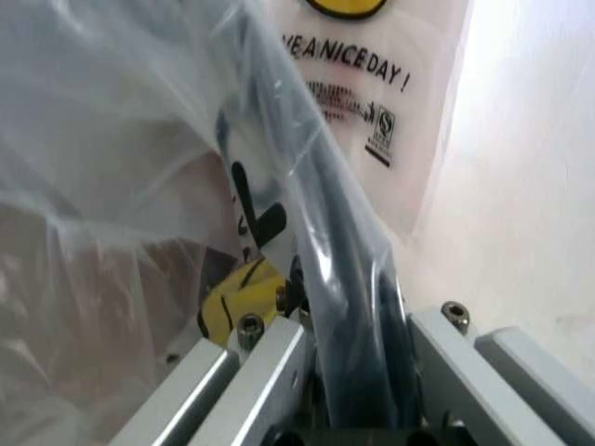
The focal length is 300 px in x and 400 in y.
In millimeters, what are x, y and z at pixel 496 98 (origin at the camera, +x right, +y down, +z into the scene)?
(206, -95, 304)

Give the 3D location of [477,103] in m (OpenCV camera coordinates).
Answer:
(0.190, -0.094, 0.311)

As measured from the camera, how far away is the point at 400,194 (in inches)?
12.19

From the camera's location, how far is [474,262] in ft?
1.24

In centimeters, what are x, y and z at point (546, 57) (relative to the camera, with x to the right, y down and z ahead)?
(23.5, -11.7, 27.9)

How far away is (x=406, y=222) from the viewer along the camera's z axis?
307 mm

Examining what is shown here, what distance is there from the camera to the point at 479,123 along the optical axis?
12.50 inches

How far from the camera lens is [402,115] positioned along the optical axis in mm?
291

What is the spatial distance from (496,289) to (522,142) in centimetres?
14.6

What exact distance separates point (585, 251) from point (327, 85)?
31.8cm

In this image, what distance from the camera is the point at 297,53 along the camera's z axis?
0.32 metres

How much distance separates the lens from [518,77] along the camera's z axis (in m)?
0.29

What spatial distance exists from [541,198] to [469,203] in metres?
0.07

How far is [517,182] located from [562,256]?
0.09 m

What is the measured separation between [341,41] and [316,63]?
31 mm

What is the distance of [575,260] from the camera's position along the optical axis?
1.106 feet

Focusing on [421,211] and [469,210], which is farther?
[469,210]

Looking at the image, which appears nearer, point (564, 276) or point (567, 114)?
point (567, 114)

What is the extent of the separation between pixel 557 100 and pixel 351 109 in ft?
0.65

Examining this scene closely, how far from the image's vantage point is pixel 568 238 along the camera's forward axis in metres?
0.33
